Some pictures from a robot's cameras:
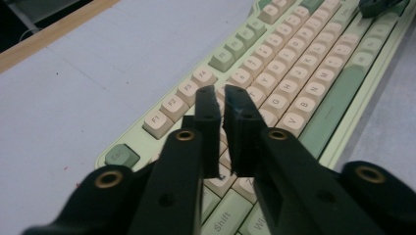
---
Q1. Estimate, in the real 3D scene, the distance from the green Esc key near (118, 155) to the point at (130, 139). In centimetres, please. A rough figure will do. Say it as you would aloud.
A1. Two centimetres

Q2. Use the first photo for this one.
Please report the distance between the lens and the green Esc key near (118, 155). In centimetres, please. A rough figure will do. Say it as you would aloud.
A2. Fifteen centimetres

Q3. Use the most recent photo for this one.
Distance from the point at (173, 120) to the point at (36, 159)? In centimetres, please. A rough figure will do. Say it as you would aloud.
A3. Fifteen centimetres

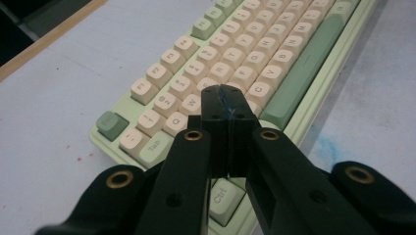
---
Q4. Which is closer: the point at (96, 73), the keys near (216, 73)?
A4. The keys near (216, 73)

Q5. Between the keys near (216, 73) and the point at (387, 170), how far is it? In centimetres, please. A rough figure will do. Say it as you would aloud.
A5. Thirteen centimetres

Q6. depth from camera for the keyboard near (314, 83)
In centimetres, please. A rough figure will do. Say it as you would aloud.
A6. Sixteen centimetres

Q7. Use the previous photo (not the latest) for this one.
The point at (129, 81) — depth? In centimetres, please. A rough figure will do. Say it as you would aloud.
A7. Twenty-five centimetres

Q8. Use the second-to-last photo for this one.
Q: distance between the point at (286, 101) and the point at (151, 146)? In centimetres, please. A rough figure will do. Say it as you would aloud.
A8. Eleven centimetres

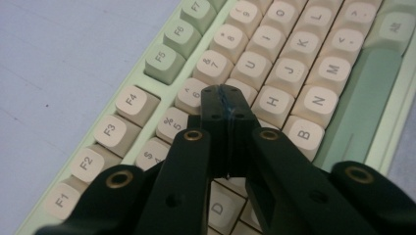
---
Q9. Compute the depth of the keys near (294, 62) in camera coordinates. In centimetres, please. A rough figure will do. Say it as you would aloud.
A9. Eleven centimetres

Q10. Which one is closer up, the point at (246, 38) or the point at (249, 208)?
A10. The point at (249, 208)

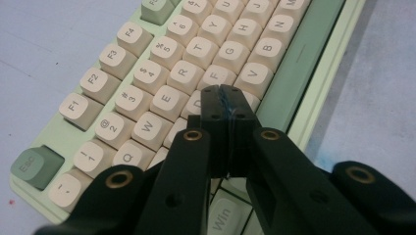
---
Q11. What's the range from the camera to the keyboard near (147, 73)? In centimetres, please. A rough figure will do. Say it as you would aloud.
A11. Twelve centimetres

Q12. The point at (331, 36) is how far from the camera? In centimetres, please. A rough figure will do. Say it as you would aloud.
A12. Thirteen centimetres

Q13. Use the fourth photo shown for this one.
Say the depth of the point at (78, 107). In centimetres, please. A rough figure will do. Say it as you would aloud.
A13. Twelve centimetres

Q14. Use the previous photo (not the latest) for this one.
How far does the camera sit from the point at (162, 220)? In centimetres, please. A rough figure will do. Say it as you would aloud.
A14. Four centimetres

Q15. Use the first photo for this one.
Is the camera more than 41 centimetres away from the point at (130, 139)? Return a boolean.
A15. False

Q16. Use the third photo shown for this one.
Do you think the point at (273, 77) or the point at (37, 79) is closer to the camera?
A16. The point at (273, 77)

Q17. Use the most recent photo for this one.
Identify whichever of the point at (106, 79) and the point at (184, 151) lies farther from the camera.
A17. The point at (106, 79)

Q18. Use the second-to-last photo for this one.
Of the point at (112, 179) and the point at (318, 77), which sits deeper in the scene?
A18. The point at (318, 77)

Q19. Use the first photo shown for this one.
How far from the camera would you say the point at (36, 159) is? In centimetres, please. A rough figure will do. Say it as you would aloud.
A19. Twenty centimetres

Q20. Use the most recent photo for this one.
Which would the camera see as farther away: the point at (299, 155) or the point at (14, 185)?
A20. The point at (14, 185)

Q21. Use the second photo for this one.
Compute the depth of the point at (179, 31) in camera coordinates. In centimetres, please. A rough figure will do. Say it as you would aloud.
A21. Twenty-seven centimetres

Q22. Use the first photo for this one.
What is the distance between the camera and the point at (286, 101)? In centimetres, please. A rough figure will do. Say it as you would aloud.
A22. Seventeen centimetres

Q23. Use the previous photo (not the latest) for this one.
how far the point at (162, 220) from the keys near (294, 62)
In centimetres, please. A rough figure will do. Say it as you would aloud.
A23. Ten centimetres

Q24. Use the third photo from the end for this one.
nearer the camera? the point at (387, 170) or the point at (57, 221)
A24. The point at (387, 170)

